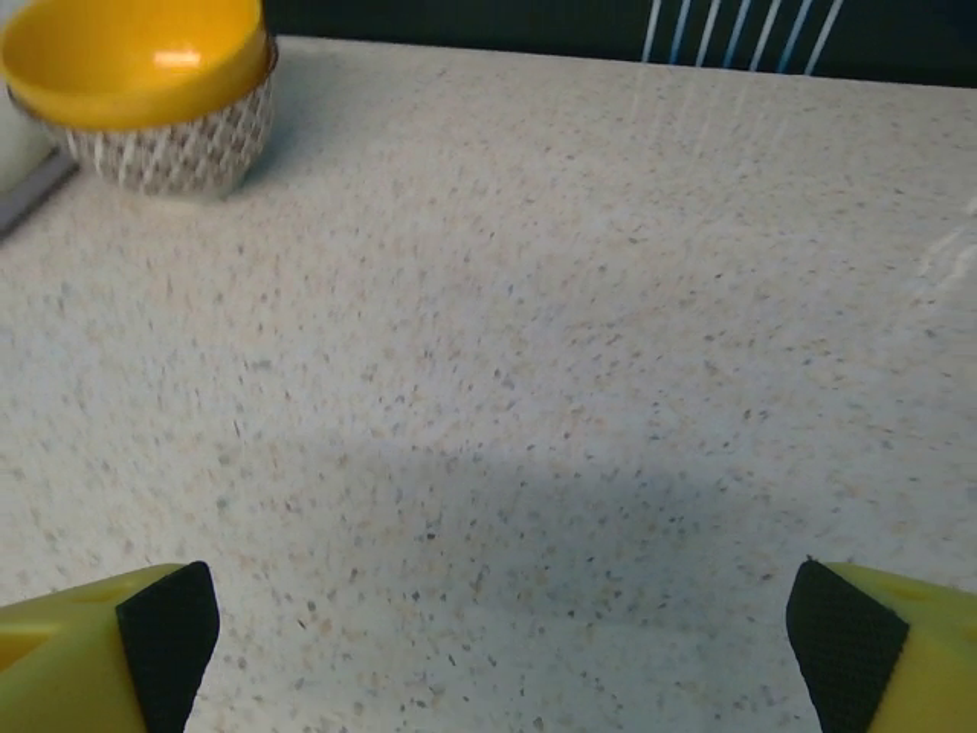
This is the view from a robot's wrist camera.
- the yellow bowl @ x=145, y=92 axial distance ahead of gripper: 7.5 inches.
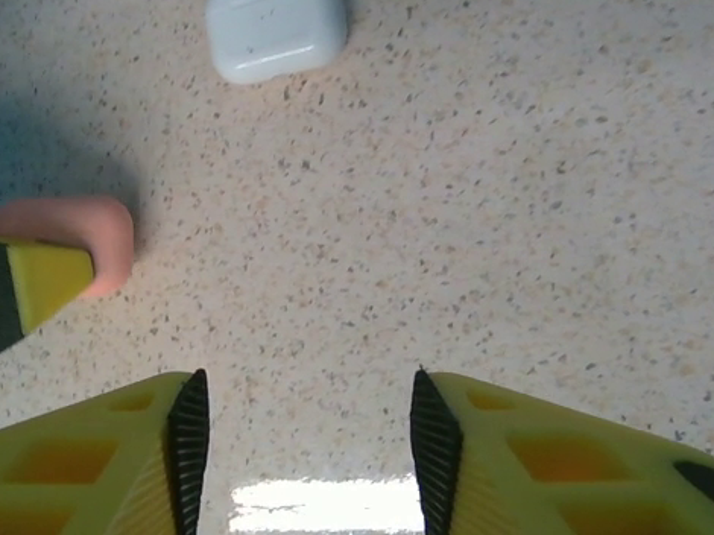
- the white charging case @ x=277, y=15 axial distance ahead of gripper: 6.7 inches.
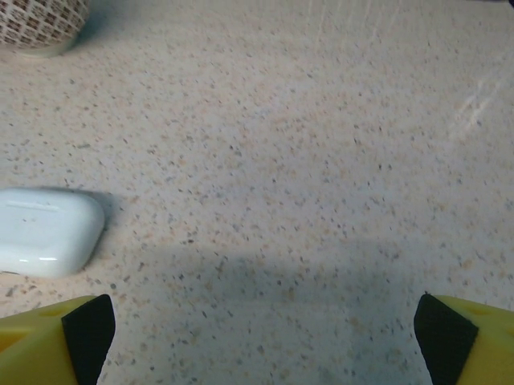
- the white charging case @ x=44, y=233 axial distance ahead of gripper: 2.1 inches.
